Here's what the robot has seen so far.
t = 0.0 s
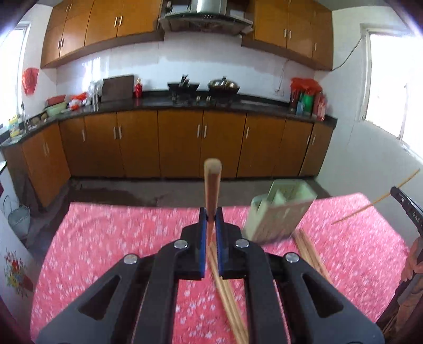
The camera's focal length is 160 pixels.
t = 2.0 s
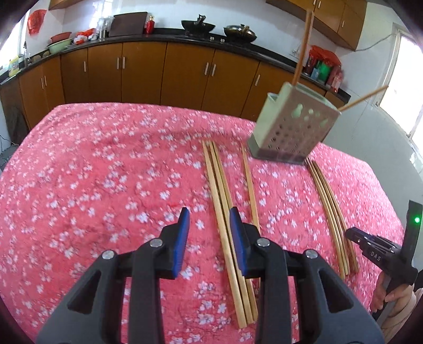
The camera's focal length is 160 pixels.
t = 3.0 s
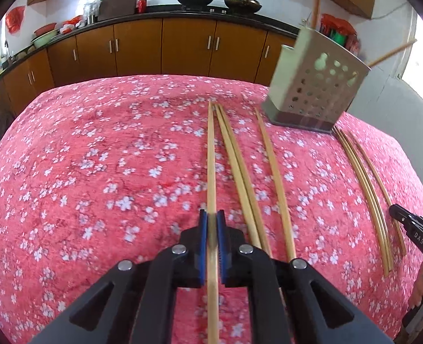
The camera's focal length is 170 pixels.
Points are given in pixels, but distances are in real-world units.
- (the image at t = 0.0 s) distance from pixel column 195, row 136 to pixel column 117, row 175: 0.9 meters.
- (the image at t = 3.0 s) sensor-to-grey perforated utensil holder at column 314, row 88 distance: 0.2 meters.
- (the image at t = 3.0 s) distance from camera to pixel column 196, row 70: 1.2 meters.
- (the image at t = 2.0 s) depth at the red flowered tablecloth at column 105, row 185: 0.2 meters.
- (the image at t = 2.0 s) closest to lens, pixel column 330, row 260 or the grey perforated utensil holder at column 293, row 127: Pixel column 330, row 260.
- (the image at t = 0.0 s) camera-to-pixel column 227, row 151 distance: 1.5 meters.
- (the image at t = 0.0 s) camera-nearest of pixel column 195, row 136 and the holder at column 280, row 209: The holder at column 280, row 209.
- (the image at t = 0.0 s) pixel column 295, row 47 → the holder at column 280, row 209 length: 1.8 meters.
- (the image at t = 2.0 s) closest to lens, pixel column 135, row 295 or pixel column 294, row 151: Pixel column 135, row 295.
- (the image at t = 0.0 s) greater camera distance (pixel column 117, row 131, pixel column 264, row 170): Pixel column 264, row 170.
